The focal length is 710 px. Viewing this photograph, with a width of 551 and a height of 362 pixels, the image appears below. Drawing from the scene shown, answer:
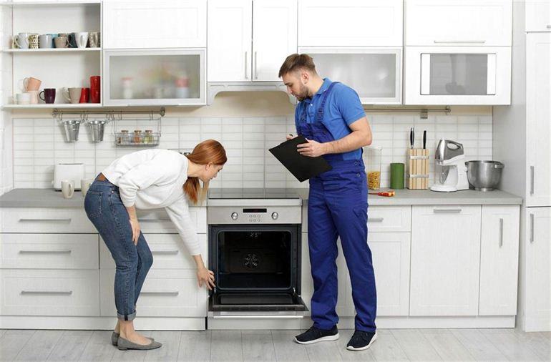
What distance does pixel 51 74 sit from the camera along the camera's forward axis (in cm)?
446

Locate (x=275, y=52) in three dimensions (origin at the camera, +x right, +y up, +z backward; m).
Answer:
(0.00, 0.74, -4.10)

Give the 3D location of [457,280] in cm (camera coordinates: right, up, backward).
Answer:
(103, -56, -402)

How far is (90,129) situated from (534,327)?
9.52 feet

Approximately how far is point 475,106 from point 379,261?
1267 mm

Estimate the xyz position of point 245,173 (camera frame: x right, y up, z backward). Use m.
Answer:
(-0.19, 0.05, -4.50)

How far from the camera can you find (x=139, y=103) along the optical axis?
13.6 ft

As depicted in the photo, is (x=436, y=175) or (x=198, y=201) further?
(x=436, y=175)

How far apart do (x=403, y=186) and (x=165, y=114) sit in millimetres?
1568

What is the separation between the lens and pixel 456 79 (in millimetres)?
4180

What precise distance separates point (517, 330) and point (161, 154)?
2.27 meters

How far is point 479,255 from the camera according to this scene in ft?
13.1

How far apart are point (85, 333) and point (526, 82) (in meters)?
2.82

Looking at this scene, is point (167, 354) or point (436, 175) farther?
point (436, 175)

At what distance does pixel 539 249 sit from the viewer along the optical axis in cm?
400

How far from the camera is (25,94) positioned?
14.0 ft

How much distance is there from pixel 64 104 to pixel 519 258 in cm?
281

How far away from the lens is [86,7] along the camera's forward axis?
4.41 meters

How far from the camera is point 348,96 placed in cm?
352

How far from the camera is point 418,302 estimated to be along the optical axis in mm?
4027
